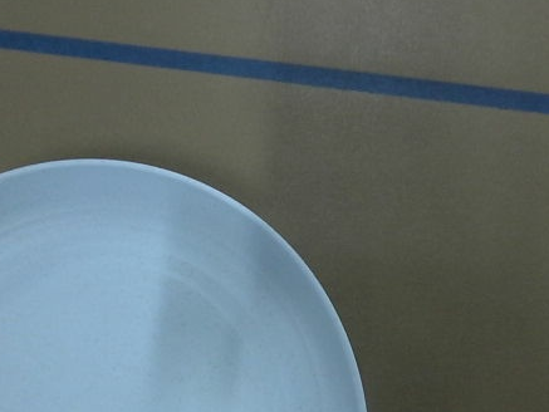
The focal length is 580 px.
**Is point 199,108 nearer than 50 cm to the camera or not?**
yes

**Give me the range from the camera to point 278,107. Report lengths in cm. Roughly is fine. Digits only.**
28

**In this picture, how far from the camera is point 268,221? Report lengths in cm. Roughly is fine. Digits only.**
27

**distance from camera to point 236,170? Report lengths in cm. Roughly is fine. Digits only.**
27

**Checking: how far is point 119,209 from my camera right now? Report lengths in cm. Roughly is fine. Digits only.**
26

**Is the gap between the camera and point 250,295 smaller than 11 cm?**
no

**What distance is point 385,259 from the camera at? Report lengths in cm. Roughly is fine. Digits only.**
26

